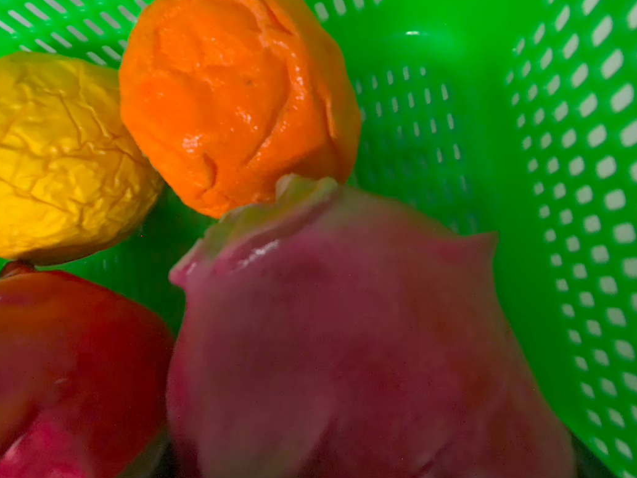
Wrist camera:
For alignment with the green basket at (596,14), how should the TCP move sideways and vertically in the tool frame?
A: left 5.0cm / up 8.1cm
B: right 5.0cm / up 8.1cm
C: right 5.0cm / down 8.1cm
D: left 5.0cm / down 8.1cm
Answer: B
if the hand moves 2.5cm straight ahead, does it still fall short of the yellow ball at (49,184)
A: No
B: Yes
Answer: B
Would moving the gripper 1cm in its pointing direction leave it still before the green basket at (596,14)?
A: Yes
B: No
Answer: A
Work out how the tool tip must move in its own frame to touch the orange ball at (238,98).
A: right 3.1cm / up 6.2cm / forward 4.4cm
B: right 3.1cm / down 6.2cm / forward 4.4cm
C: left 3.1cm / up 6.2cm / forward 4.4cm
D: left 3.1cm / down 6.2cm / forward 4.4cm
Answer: C
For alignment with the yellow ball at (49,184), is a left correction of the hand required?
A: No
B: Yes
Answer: B
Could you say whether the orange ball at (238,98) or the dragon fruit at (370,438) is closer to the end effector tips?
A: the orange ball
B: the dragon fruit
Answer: B
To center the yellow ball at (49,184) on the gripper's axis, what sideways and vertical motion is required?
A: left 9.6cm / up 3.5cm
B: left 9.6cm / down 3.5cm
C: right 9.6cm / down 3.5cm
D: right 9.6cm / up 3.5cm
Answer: A
